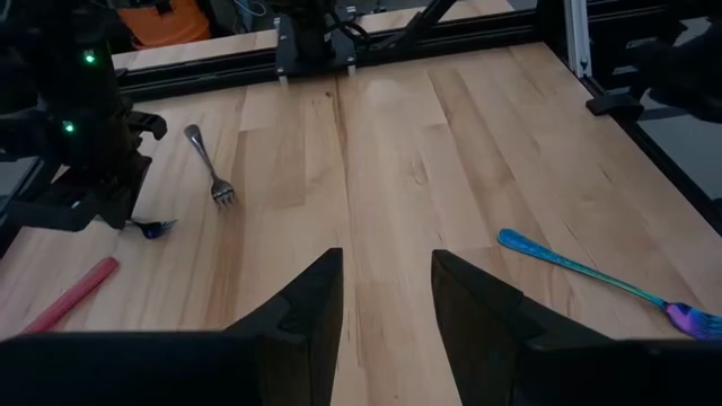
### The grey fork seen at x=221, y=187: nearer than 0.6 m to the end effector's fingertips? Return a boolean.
true

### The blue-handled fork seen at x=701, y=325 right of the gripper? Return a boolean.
true

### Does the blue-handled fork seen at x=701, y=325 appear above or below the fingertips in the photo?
below

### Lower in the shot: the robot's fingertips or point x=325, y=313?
point x=325, y=313

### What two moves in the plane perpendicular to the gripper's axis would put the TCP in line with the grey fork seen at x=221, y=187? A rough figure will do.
0.18 m left, then 0.07 m down

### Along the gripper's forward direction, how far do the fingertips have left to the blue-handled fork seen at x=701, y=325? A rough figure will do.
0.13 m

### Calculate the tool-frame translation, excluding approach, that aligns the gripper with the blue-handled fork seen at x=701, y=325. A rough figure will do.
0.25 m right, then 0.12 m down

